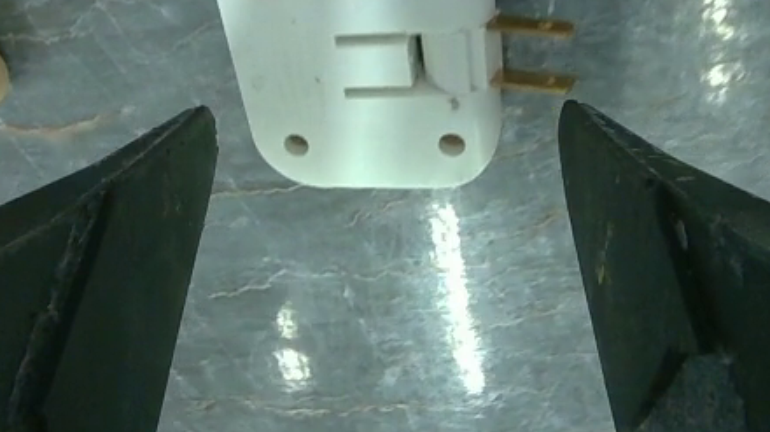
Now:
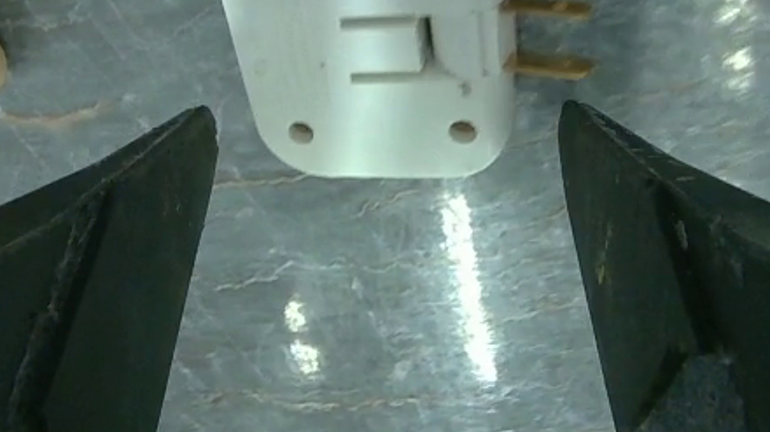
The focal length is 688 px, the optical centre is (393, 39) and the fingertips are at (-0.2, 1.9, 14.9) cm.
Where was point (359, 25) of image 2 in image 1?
[353, 42]
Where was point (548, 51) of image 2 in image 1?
[533, 68]
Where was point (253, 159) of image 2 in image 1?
[249, 170]
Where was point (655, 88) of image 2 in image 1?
[634, 103]
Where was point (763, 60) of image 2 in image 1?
[738, 76]
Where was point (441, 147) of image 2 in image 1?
[431, 159]
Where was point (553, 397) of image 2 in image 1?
[539, 402]
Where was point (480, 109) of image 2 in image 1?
[468, 122]
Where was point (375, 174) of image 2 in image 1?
[367, 184]
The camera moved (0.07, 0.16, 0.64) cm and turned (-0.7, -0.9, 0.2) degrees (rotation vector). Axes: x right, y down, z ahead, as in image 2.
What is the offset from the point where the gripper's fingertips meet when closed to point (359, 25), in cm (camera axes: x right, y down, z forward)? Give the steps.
Match in image 1: (353, 42)
Lens distortion: small
With the camera's turn undone = (353, 42) rotated by (0.7, 0.9, -0.2) degrees = (364, 34)
Disparity in y = 34 - 25 = 9 px, too small to triangulate
Depth ~ 13.5 cm
Right of the camera = (x - centre x) * depth / focal length = (359 - 393) * 13.5 / 688 = -0.7 cm
Down from the camera = (y - centre y) * depth / focal length = (25 - 39) * 13.5 / 688 = -0.3 cm
From the fingertips = (right, down, depth) - fingertips = (-0.7, -0.3, 13.5) - (-0.2, 1.9, 14.9) = (-0.5, -2.2, -1.4) cm
If I closed now, would that point be between the fingertips? no
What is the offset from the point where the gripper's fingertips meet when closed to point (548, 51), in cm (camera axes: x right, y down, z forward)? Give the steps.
Match in image 1: (533, 68)
Lens distortion: small
With the camera's turn undone = (533, 68) rotated by (0.7, 0.9, -0.2) degrees = (544, 59)
Disparity in y = 59 - 51 = 8 px, too small to triangulate
Depth ~ 14.9 cm
Right of the camera = (x - centre x) * depth / focal length = (548 - 393) * 14.9 / 688 = 3.4 cm
Down from the camera = (y - centre y) * depth / focal length = (51 - 39) * 14.9 / 688 = 0.3 cm
From the fingertips = (right, down, depth) - fingertips = (3.4, 0.3, 14.9) - (-0.2, 1.9, 14.9) = (3.6, -1.6, 0.0) cm
If I closed now, would that point be between the fingertips? maybe
